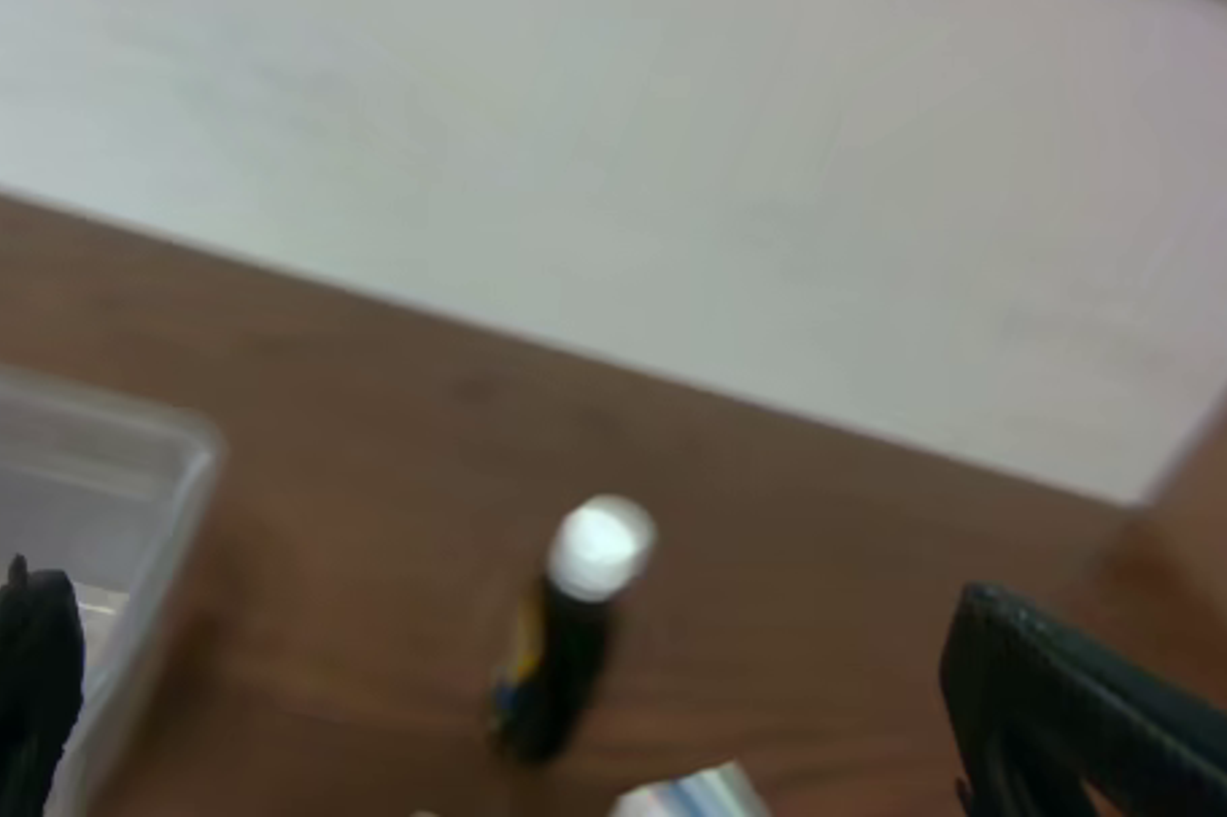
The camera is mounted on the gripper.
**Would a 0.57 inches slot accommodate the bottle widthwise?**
No

